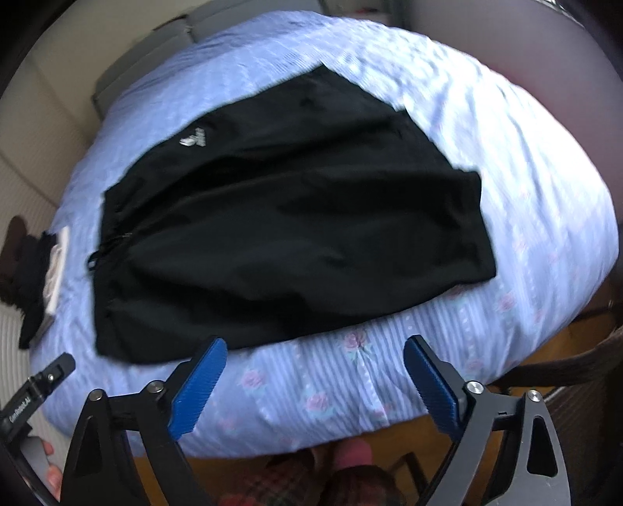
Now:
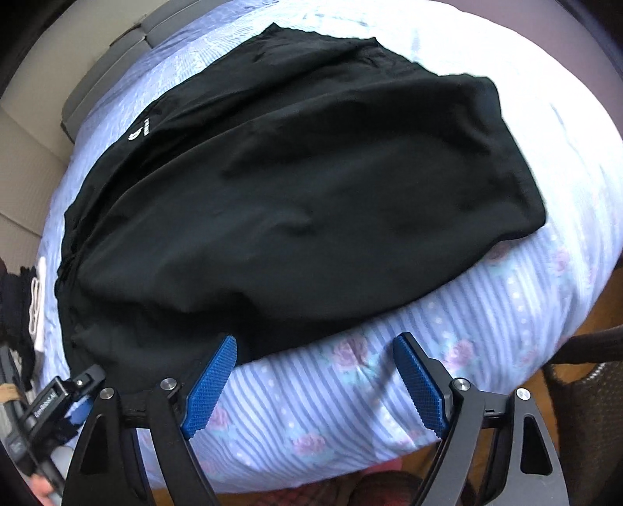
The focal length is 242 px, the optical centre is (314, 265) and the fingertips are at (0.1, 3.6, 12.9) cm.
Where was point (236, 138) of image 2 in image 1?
[291, 182]
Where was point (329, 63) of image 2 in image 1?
[367, 130]
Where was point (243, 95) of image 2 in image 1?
[298, 145]
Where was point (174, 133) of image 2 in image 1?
[237, 161]
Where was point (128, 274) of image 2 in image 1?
[195, 266]
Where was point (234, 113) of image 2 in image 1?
[288, 157]
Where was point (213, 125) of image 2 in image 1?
[270, 163]
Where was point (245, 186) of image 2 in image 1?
[298, 222]
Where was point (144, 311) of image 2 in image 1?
[209, 297]
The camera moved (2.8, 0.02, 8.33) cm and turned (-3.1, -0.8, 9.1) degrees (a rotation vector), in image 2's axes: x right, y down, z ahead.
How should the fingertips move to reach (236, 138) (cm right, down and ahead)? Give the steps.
Same point in image 1: (291, 182)
Lens distortion: too large to triangulate
Depth ≈ 14.6 cm
Right of the camera ≈ -5.4 cm
Down from the camera ≈ -8.9 cm
Offset = (right, down, depth) − fingertips = (-5.4, -8.9, 14.6) − (0.1, 3.6, 12.9) = (-5.5, -12.5, 1.7) cm
Between the fingers? no
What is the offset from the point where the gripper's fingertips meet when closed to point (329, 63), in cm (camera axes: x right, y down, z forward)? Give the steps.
Same point in image 1: (367, 130)
Lens distortion: too large to triangulate
Depth ≈ 15.0 cm
Right of the camera ≈ 1.3 cm
Down from the camera ≈ -17.1 cm
Offset = (right, down, depth) − fingertips = (1.3, -17.1, 15.0) − (0.1, 3.6, 12.9) = (1.2, -20.7, 2.1) cm
Between the fingers? no
